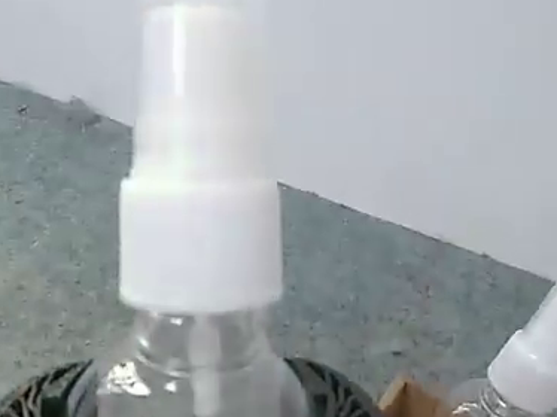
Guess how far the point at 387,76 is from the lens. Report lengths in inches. The point at 387,76 sits about 21.4 inches away.
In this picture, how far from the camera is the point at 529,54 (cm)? Around 48.9 centimetres.
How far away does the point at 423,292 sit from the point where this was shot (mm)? Close to 512 millimetres.
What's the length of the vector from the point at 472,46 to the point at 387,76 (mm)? That's roughly 68 millimetres.
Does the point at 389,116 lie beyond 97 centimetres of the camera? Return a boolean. false
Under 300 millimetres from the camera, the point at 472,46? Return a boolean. false
